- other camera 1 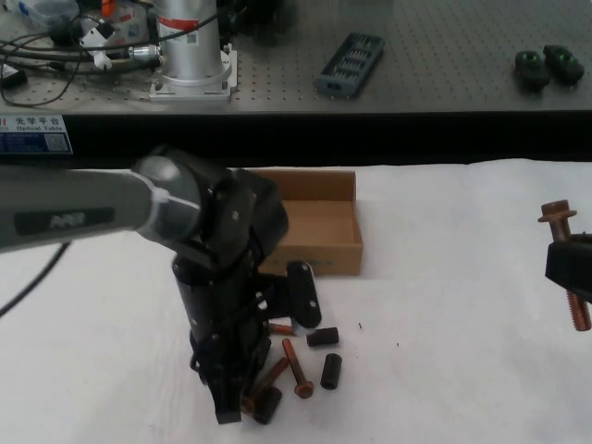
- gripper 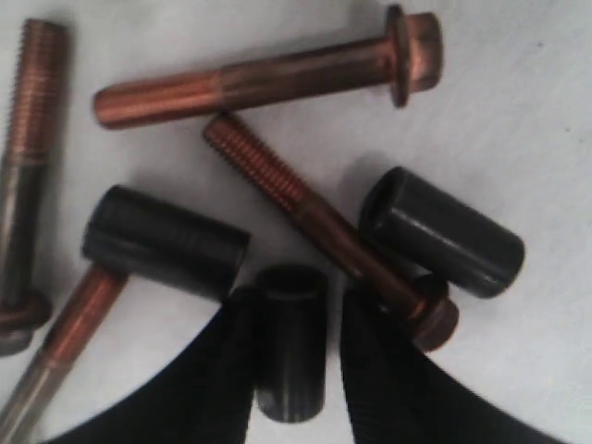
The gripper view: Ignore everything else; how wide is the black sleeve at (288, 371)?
Approximately 0.015 m.
